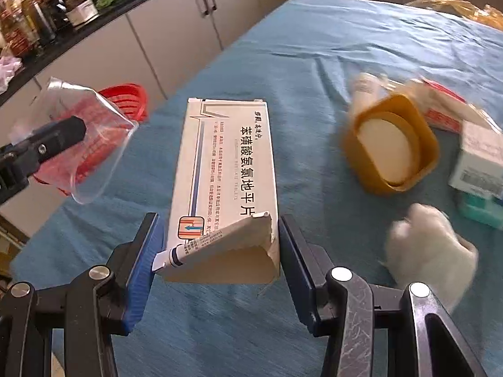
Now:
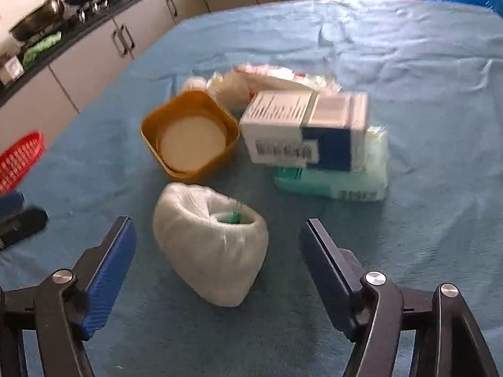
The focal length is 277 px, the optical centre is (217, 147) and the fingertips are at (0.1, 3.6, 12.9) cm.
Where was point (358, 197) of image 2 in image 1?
out of view
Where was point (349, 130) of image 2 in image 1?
out of view
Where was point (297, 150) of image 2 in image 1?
[493, 187]
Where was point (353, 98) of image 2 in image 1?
out of view
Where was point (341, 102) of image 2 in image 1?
out of view
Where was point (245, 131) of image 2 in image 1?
[463, 159]
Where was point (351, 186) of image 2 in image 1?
out of view
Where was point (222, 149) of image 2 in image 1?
[413, 163]
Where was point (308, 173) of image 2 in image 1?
[491, 206]
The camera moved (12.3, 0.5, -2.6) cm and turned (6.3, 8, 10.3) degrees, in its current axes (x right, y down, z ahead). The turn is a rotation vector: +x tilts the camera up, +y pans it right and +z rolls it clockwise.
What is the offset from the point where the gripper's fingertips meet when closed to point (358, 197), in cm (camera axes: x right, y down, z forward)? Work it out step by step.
Match in image 1: out of view, so can't triangulate
Estimated depth: about 15.2 cm
Right of the camera: about 8.6 cm
Down from the camera: about 3.1 cm
Offset = (right, down, depth) - fingertips = (8.6, 3.1, 15.2) - (0.1, 3.6, 12.9) = (8.5, -0.5, 2.3) cm
If I closed now, would that point be between the fingertips? no
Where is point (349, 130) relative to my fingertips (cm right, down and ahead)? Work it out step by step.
Match in image 1: out of view, so can't triangulate
Estimated depth: about 13.5 cm
Right of the camera: about 7.0 cm
Down from the camera: about -0.9 cm
Offset = (right, down, depth) - fingertips = (7.0, -0.9, 13.5) - (0.1, 3.6, 12.9) = (6.9, -4.5, 0.6) cm
If I closed now, would that point be between the fingertips? no
